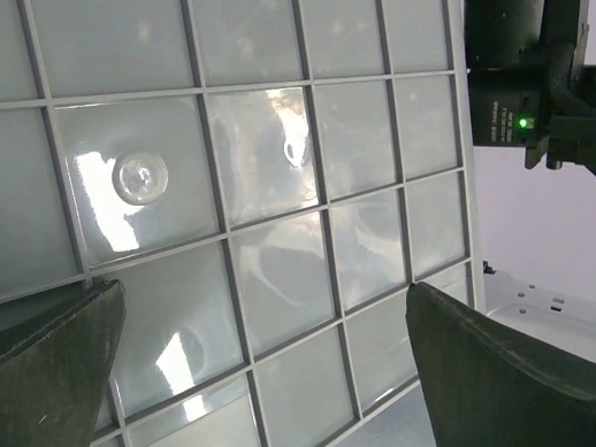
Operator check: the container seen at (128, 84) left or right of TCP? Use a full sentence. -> The container seen at (128, 84) is positioned to the gripper's left.
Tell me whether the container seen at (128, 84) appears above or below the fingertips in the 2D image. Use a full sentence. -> In the 2D image, the container seen at (128, 84) is above the fingertips.
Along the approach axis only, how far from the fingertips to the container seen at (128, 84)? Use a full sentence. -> The forward distance from the fingertips along the gripper's pointing direction to the container seen at (128, 84) is 2.5 in.
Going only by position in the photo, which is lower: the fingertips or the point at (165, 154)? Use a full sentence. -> In the photo, the fingertips appear lower than the point at (165, 154).
